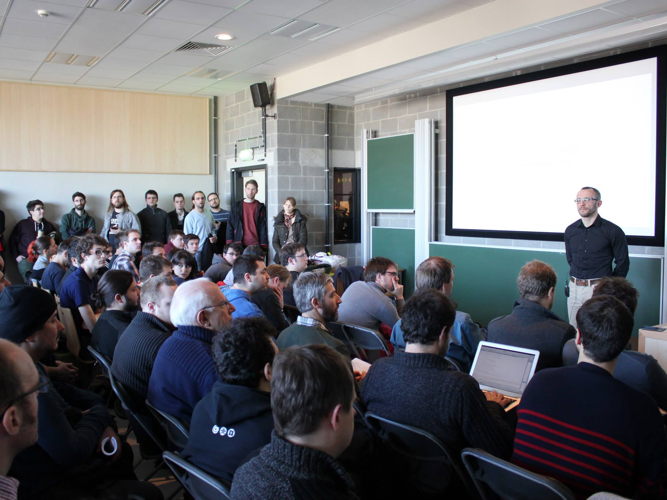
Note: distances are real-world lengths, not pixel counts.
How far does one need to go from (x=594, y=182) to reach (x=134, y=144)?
22.1ft

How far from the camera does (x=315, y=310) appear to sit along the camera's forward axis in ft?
9.62

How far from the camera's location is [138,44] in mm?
6170

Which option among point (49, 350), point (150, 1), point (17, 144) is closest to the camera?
point (49, 350)

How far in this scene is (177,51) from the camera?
6.49 metres

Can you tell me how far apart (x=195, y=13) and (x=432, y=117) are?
11.0 feet

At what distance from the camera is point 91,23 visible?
5437mm

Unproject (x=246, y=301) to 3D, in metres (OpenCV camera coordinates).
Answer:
(-0.55, 0.33, 3.43)

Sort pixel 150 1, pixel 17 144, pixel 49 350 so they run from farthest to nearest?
pixel 17 144 → pixel 150 1 → pixel 49 350

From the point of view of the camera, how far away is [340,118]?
855cm

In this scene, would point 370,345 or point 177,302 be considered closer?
point 177,302

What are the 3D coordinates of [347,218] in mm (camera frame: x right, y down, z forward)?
(230, -516, 8822)

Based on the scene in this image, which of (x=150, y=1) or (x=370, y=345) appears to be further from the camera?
(x=150, y=1)

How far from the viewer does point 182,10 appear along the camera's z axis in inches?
201

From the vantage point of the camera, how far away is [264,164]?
822cm

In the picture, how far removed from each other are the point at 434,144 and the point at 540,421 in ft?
18.9

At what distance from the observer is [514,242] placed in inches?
249

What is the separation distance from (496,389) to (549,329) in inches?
17.5

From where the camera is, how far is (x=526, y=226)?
620 centimetres

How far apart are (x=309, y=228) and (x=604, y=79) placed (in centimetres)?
444

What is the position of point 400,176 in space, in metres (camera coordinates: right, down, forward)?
(0.92, -1.01, 7.48)

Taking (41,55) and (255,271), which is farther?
(41,55)

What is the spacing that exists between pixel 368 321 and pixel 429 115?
4294mm
